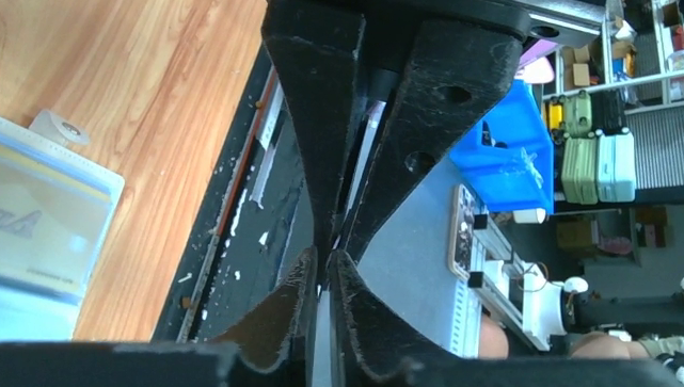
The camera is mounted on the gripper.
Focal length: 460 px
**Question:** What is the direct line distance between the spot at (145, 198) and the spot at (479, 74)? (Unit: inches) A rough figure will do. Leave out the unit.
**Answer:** 11

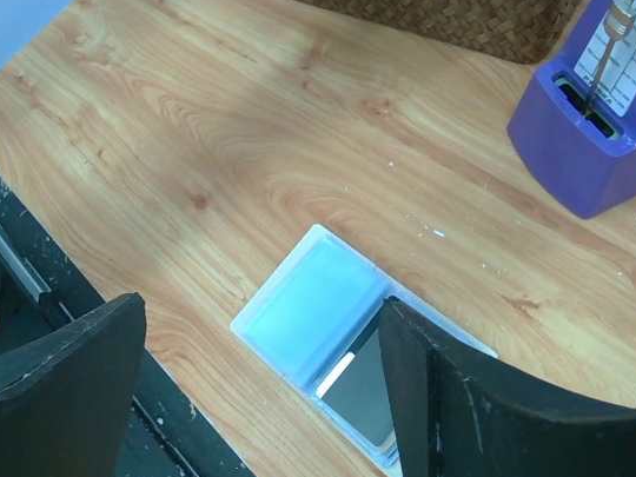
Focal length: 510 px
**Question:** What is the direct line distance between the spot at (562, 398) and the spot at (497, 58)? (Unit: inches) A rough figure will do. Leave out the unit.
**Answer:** 16

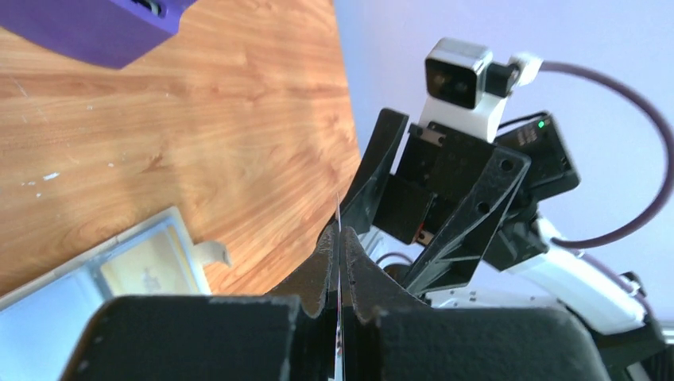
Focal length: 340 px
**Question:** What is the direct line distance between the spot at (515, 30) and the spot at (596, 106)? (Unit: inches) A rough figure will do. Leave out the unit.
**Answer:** 8

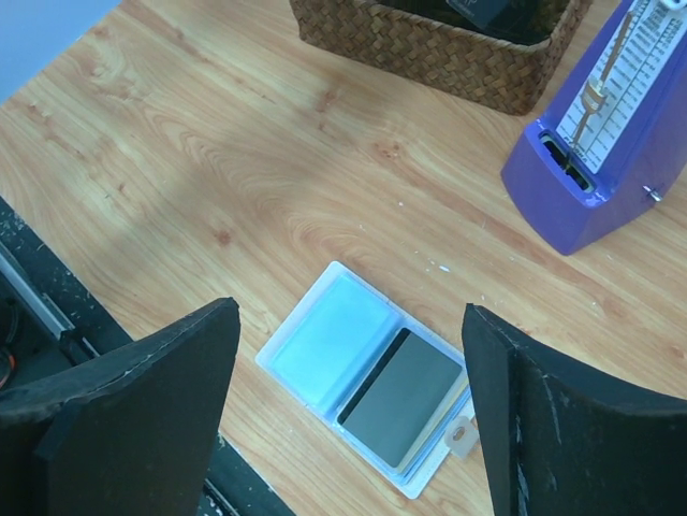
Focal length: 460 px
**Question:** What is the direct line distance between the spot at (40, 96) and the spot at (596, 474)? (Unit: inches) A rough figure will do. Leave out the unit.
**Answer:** 25

